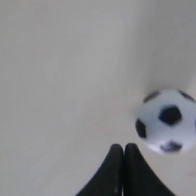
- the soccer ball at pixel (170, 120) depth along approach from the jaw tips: 1.2 centimetres
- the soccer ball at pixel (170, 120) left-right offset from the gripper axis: right by 2.4 centimetres
